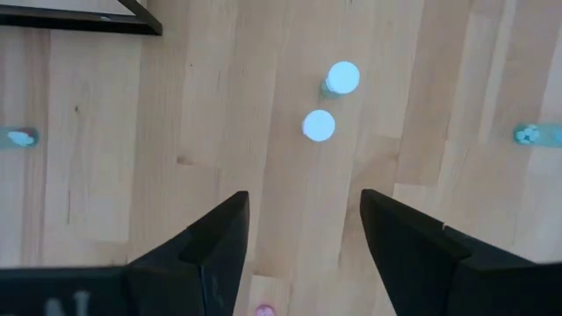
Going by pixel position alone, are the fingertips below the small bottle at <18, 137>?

yes

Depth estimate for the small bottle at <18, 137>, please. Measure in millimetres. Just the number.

290

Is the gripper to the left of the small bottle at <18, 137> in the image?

no

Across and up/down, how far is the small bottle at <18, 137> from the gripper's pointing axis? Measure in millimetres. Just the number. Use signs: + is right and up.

(-281, -29)

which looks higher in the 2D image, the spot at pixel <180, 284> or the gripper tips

the gripper tips

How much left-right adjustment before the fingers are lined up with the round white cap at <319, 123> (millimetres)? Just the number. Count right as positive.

+22

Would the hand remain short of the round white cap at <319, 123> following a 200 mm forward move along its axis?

no

